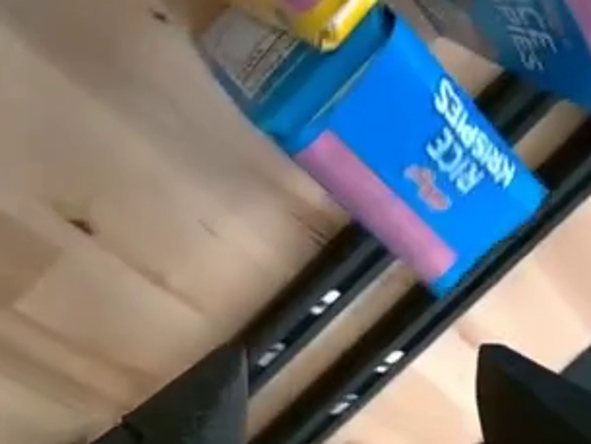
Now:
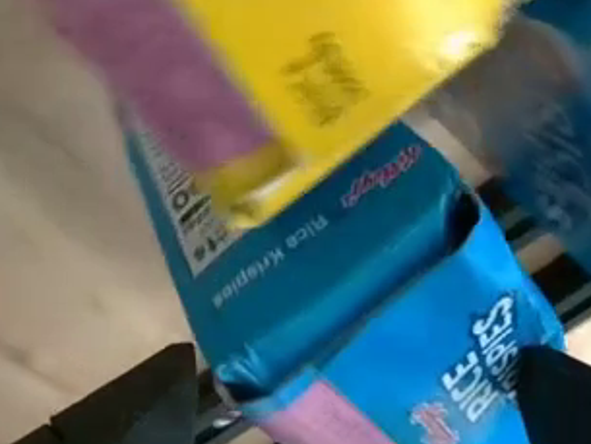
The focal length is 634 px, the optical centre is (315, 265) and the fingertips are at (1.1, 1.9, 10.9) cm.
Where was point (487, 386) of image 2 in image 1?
[471, 166]
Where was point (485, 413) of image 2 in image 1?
[474, 190]
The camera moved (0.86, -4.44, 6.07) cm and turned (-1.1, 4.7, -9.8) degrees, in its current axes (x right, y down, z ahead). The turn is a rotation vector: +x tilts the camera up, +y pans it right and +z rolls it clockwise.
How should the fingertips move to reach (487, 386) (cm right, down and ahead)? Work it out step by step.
Same point in image 1: (471, 166)
Lens distortion: small
Corrected for the turn = (471, 166) rotated by (1.1, -4.7, 9.8) degrees = (433, 179)
Disparity in y = 179 - 386 = -207 px
Pixels from centre = 179 - 265 = -86 px
Depth = (focal length * move down - pixels from centre * move ahead) / disparity = (634 * (-4.44) - (-86) * 6.07) / (-207) = (-2814.96 - (-522.02)) / (-207) = -2292.94 / (-207) = 11.1 cm
Right of the camera = (x - centre x) * depth / focal length = (487 - 315) * 11.1 / 634 = 3.0 cm
Down from the camera = (y - centre y) * depth / focal length = (386 - 265) * 11.1 / 634 = 2.1 cm
Offset = (right, down, depth) - fingertips = (3.0, 2.1, 11.1) - (1.1, 1.9, 10.9) = (1.9, 0.2, 0.2) cm
Between the fingers? yes
